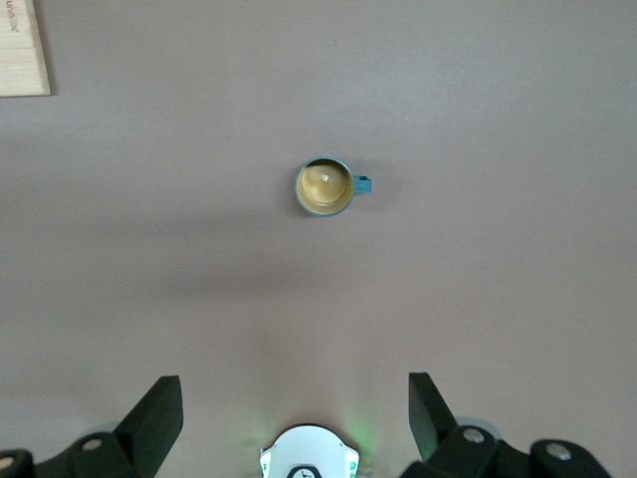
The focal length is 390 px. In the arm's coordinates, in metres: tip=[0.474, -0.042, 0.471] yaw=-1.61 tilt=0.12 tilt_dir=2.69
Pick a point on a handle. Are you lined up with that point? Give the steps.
Handle: at (361, 181)
Going straight down, the gripper lands at: (325, 214)
Error right in the picture: about 0.056 m
Error up in the picture: about 0.049 m
Picture right, in the arm's axes = (cos(yaw), sin(yaw)) = (cos(-1.61), sin(-1.61)) = (-0.039, -0.999)
Picture up, in the arm's axes = (-sin(yaw), cos(yaw)) = (0.999, -0.039)
Move = error right * picture right + error up * picture up = 0.056 * (-0.039, -0.999) + 0.049 * (0.999, -0.039) = (0.047, -0.058) m
Target = tip + move = (0.474, -0.042) + (0.047, -0.058) = (0.521, -0.100) m
Distance to move = sqrt(0.047^2 + (-0.058)^2) = 0.075 m
Lined up (within 0.02 m)? 0.075 >= 0.02, so no
